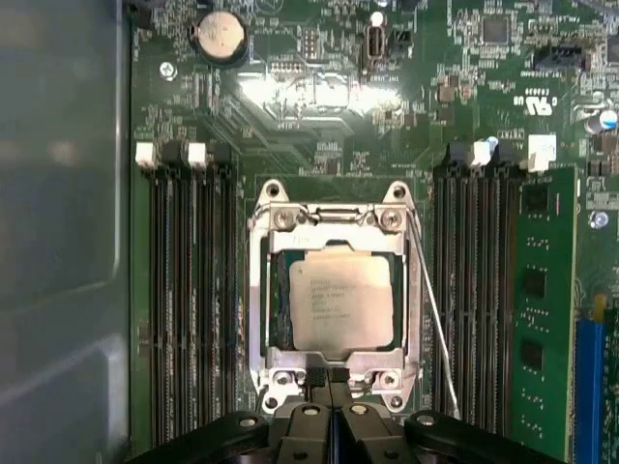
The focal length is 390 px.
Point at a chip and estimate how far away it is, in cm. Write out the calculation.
Position in the image: (495, 26)
Opposite edges: (483, 30), (507, 30)
Size in the image = 507 - 483 = 24 px
Real size ≈ 1.1 cm
Depth = focal length × real size / size in the image = 390 × 1.1 / 24 = 17.9 cm
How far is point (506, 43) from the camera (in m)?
0.172
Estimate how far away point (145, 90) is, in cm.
16.7
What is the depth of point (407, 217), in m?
0.168
